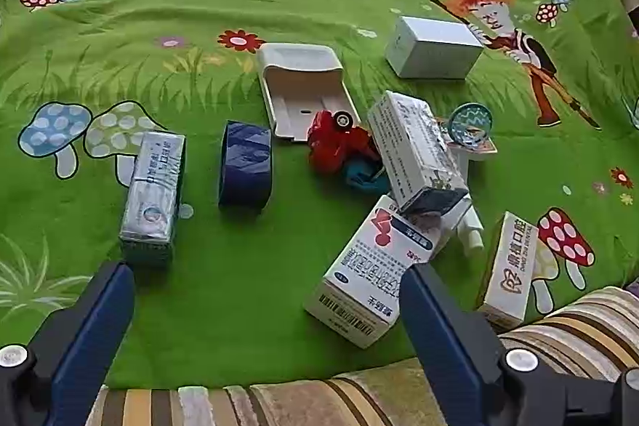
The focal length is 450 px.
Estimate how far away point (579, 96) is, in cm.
43.6
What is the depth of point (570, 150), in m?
0.366
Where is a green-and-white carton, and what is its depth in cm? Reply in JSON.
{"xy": [155, 198], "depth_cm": 22.2}
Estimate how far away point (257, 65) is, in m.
0.332
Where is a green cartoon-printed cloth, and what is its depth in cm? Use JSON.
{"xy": [41, 52], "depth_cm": 32.2}
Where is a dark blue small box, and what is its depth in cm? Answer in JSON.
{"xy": [246, 165], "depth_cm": 25.7}
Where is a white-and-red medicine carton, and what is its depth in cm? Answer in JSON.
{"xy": [371, 274], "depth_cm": 20.6}
